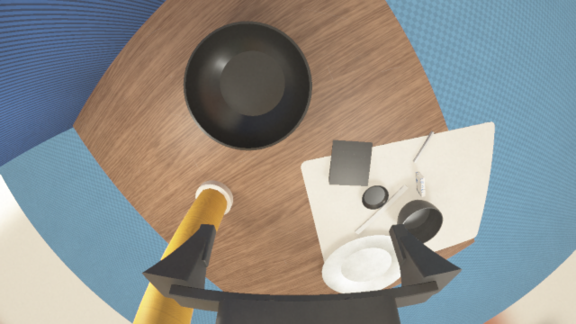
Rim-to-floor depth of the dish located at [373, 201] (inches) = 0.3
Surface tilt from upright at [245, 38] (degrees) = 46
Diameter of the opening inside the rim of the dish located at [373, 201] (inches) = 2.5
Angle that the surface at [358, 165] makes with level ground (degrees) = 13
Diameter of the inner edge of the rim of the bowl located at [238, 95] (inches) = 8.5
